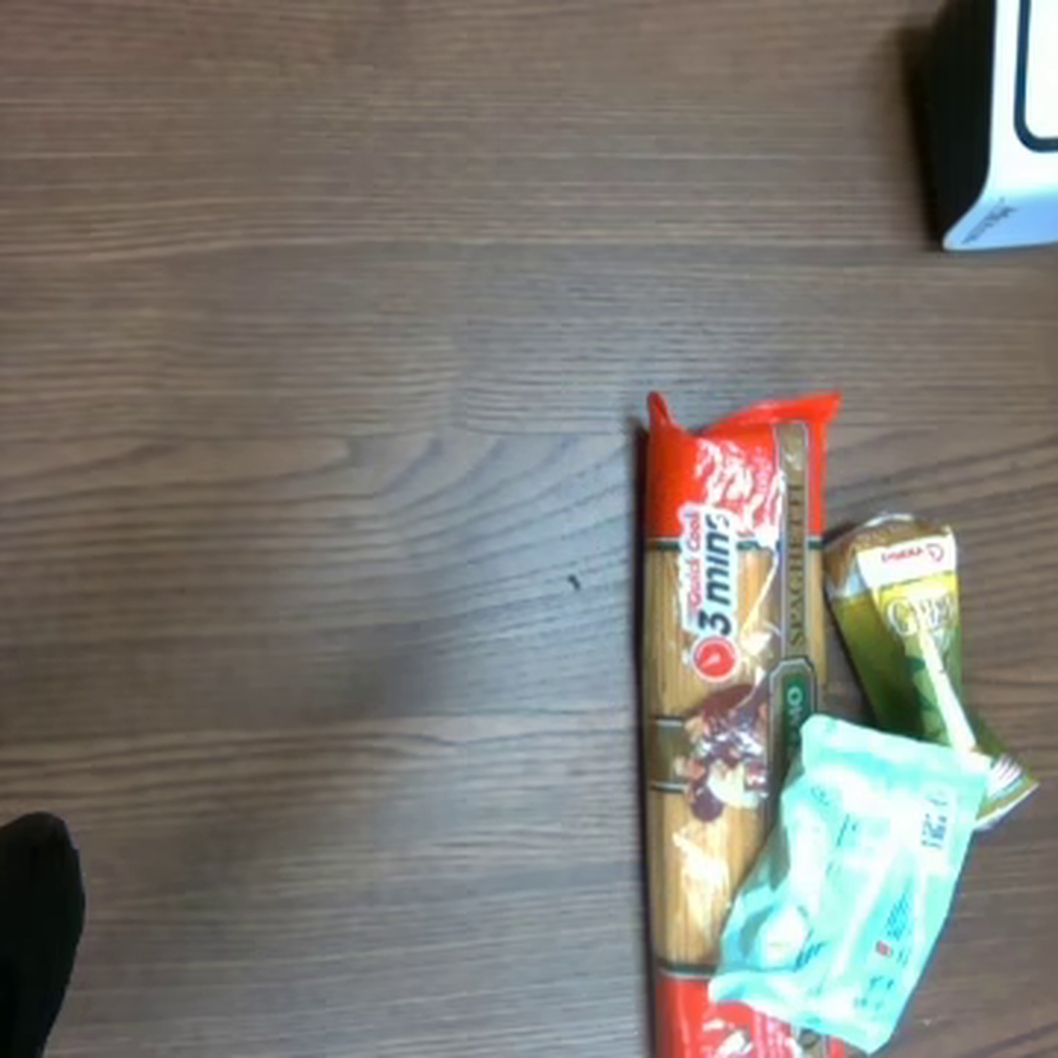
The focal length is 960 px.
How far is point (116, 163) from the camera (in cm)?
41.6
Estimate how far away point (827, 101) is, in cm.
47.6
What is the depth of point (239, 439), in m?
0.416
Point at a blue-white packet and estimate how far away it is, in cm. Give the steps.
Position in the image: (844, 897)
Endpoints: (765, 850), (946, 911)
Span in the image = √((946 − 765)² + (911 − 850)²) = 191 px
True span ≈ 7.5 cm
Distance = focal length × true span / span in the image = 960 × 7.5 / 191 = 37.7 cm
